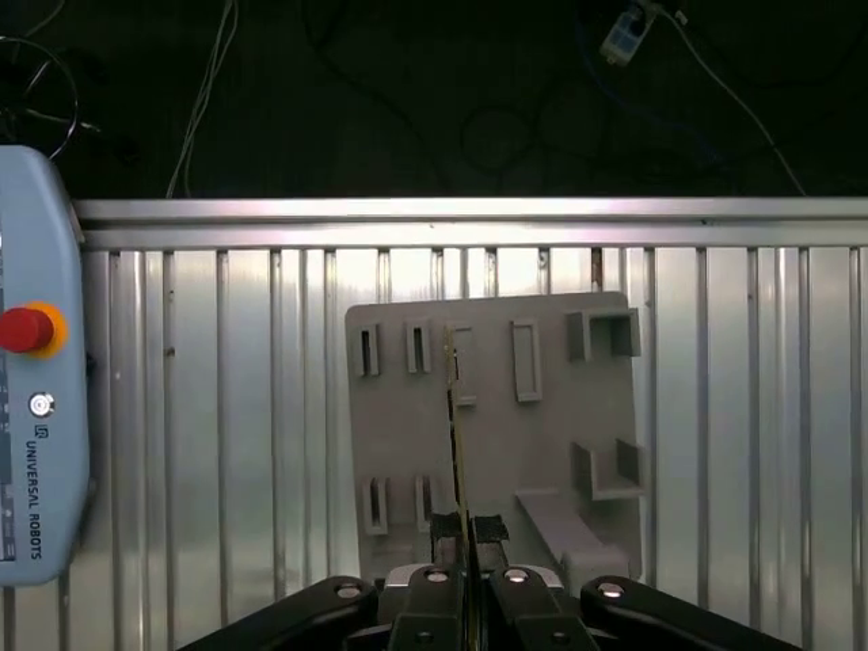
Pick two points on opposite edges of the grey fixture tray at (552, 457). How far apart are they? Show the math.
True size ≈ 20.5 cm
Edge pixels: (354, 452), (634, 437)
Size in pixels = √((634 - 354)² + (452 - 437)²) = 280 px
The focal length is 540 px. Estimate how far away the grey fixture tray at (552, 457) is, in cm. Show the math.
Distance = focal length × true size / size in pixels = 540 × 20.5 / 280 = 39.5 cm
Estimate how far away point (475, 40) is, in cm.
122.2
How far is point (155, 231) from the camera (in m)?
0.394
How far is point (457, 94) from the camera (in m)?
1.225
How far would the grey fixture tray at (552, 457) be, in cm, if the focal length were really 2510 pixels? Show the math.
Distance = focal length × true size / size in pixels = 2510 × 20.5 / 280 = 183.8 cm
